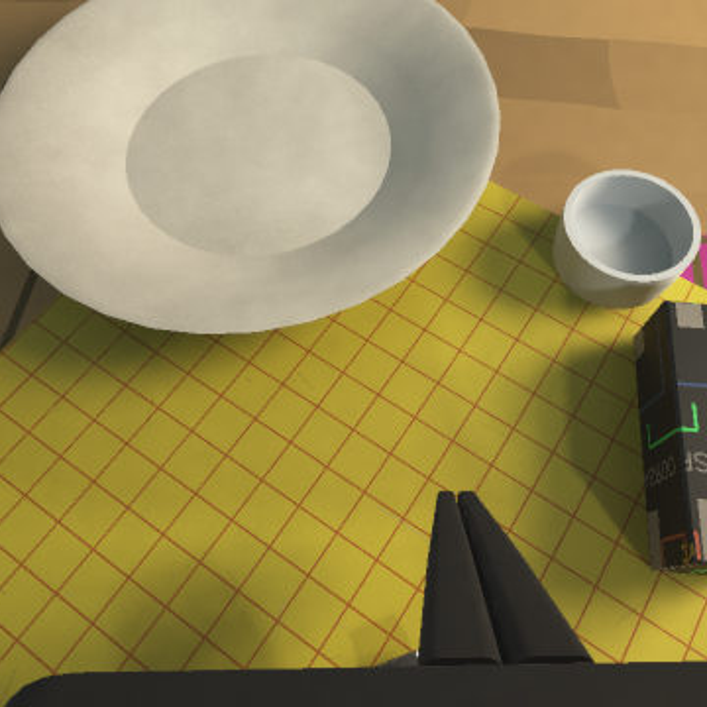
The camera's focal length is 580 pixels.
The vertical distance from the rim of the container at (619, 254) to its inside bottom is 0.014 m.
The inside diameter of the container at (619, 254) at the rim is 0.036 m.
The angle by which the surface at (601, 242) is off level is 0°.
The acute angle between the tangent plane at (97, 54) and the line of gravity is 63°.
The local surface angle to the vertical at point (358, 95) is 88°.
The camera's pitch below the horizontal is 65°.
